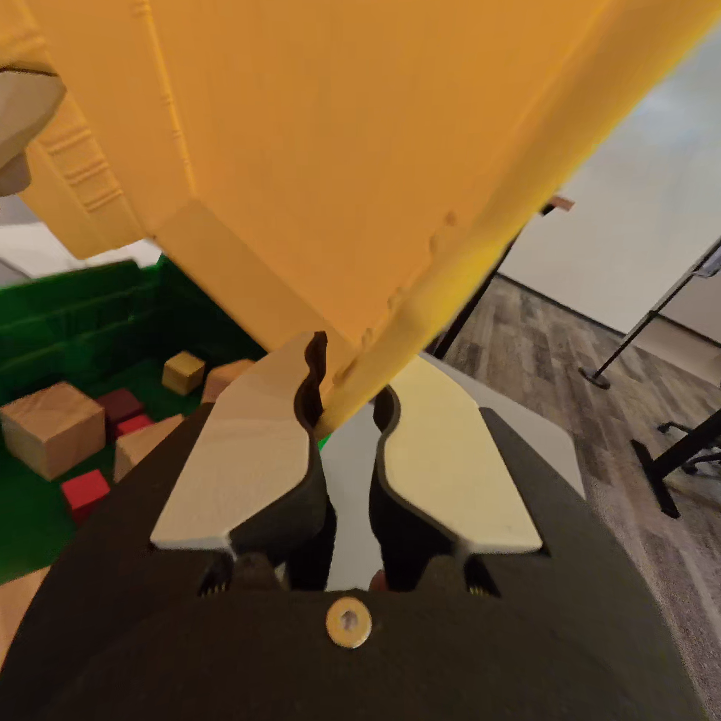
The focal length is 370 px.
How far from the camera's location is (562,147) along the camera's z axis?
0.150 ft

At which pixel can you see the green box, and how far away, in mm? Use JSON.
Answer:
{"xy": [48, 323], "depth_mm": 245}

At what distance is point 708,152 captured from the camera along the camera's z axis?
3437mm

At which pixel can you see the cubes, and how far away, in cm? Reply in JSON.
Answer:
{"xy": [50, 426], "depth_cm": 21.9}

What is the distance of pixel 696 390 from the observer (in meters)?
3.781

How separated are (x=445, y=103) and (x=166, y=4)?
5.70 inches

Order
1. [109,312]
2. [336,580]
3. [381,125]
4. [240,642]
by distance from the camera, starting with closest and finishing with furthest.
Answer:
[240,642]
[381,125]
[336,580]
[109,312]

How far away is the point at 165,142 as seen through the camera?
0.731ft

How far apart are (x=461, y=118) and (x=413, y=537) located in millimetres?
118

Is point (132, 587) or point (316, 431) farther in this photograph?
point (316, 431)

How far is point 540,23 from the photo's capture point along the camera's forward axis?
96 millimetres

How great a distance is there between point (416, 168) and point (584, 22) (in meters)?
0.056

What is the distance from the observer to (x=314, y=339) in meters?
0.119

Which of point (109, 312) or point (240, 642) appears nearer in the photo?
point (240, 642)

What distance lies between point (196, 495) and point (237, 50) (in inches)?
6.95

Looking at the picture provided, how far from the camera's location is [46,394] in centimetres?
23.5

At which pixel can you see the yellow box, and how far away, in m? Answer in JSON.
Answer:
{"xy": [335, 93], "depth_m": 0.138}

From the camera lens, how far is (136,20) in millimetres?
175

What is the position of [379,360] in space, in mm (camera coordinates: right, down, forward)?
(4, 0, 77)

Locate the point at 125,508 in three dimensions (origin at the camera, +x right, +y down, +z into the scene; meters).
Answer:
(-0.043, 0.027, 0.065)
